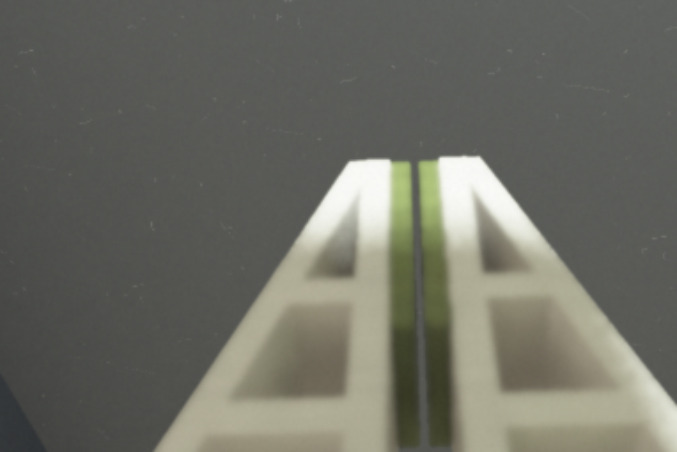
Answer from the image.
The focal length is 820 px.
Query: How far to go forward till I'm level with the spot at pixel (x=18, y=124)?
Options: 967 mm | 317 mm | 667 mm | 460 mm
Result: 317 mm
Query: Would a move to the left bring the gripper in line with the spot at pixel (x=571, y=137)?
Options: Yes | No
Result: No
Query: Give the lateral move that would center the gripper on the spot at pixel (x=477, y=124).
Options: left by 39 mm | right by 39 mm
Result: right by 39 mm
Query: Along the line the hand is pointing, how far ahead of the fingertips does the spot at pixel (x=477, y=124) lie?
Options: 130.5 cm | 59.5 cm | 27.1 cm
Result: 27.1 cm
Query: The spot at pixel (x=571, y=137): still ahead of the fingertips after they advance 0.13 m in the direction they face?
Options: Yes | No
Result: Yes
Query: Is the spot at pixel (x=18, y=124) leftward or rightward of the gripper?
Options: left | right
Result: left
